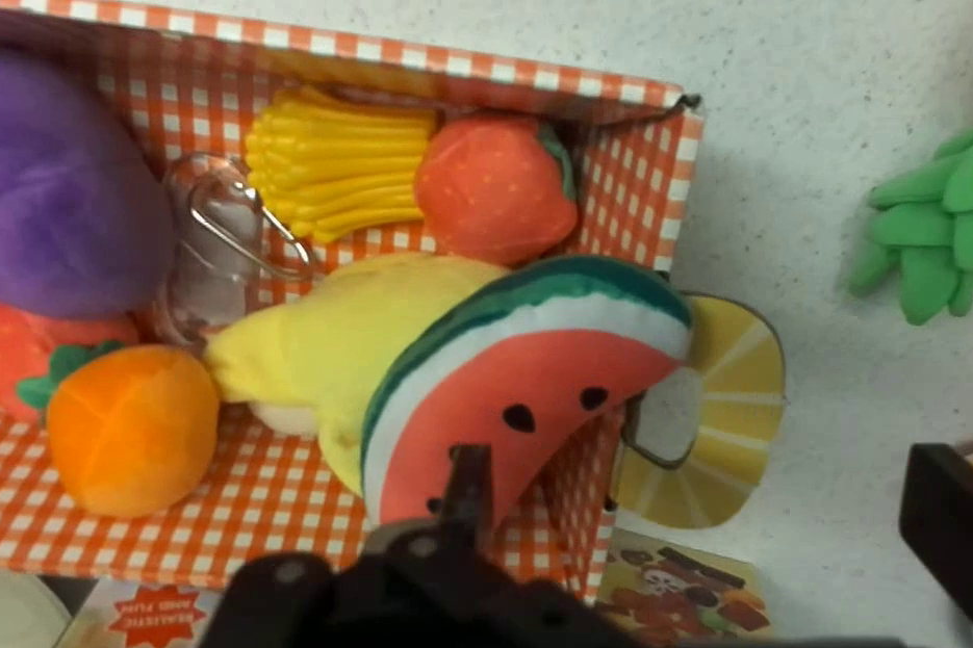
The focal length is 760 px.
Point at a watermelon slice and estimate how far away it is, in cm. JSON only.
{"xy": [566, 336], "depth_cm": 18.8}
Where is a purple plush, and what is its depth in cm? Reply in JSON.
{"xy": [39, 199], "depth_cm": 22.5}
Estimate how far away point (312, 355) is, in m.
0.263
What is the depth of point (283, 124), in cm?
25.3
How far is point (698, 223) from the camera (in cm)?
30.9
